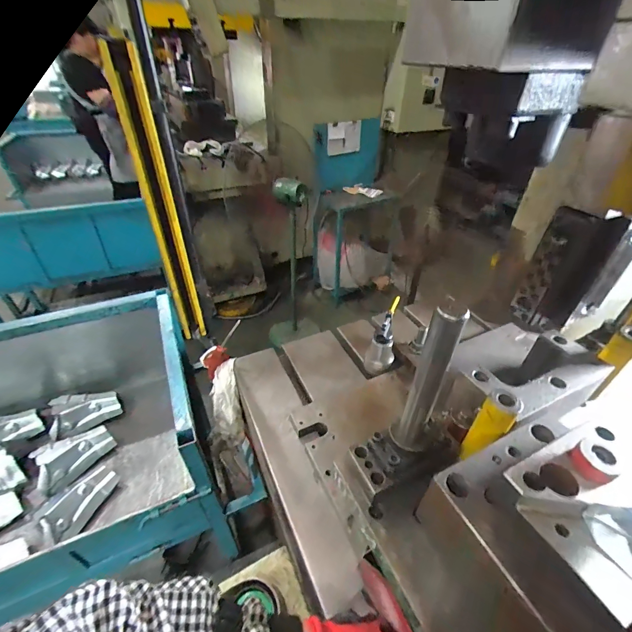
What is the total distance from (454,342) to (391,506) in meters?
0.266

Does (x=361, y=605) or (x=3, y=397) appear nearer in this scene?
(x=361, y=605)

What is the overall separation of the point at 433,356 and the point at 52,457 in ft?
3.944

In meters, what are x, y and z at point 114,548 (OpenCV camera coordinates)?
(-0.478, 0.552, 0.781)

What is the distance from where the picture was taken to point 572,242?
36.5cm

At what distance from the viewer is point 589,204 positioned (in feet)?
1.129

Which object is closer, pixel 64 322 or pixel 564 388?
pixel 564 388

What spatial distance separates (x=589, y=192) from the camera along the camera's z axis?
342mm

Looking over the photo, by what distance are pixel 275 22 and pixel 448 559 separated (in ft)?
9.403

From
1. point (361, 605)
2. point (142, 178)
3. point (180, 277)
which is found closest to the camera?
point (361, 605)

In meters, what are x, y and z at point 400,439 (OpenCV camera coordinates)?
(0.112, 0.164, 0.436)

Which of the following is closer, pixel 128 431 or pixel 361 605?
pixel 361 605

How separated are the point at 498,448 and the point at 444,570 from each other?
15.9 cm

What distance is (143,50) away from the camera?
0.541 m

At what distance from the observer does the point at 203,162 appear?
2400 mm

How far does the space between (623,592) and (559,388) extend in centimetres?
27.0

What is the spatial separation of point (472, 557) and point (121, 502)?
99.3cm

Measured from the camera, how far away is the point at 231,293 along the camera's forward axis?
2.884 m

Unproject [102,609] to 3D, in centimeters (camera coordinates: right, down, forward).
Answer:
(-17.9, 24.6, 27.5)

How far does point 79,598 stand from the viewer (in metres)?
0.264

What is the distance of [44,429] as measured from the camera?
3.653 feet

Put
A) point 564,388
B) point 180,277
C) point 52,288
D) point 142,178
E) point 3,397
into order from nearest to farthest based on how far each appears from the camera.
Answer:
point 564,388 → point 142,178 → point 180,277 → point 3,397 → point 52,288

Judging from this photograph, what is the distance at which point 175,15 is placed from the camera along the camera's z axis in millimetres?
1889
